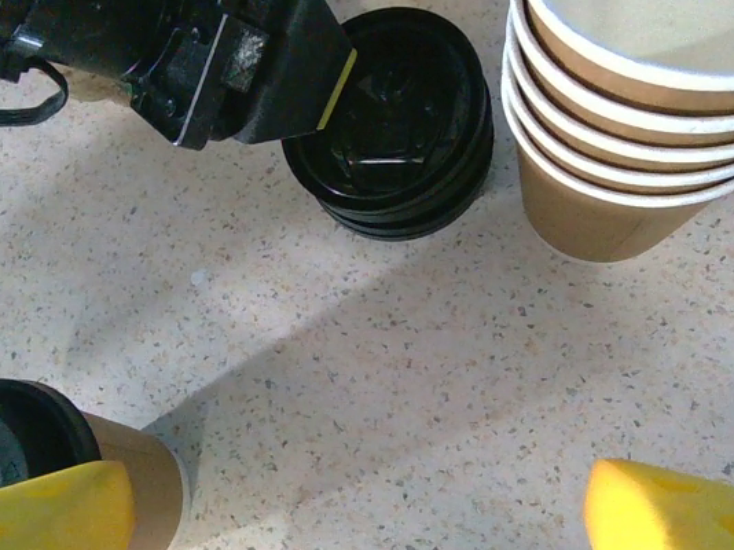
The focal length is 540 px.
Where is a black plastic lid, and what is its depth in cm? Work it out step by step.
Pixel: (396, 165)
Endpoints: (349, 228), (453, 26)
Span in pixels = sqrt((453 - 349)^2 + (228 - 26)^2) = 227 px
Physical span ≈ 9.6 cm
Depth = focal length * physical span / span in pixels = 540 * 9.6 / 227 = 22.8 cm
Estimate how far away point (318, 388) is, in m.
0.254
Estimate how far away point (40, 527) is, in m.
0.069
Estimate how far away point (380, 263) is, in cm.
26.7
